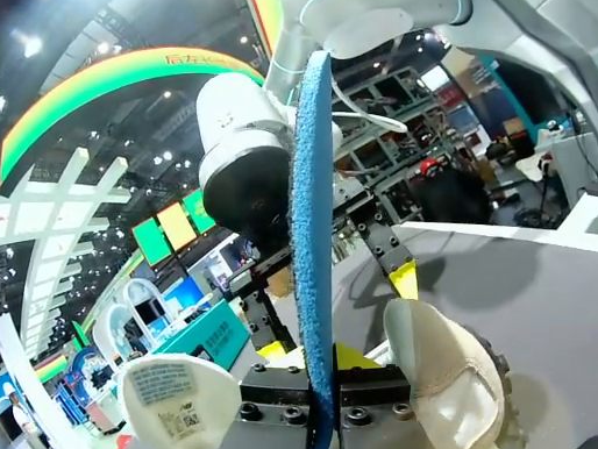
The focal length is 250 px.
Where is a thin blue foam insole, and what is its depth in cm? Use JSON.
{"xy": [312, 186], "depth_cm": 7.1}
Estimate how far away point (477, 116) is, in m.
4.210
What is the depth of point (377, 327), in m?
0.338
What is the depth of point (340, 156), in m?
2.192
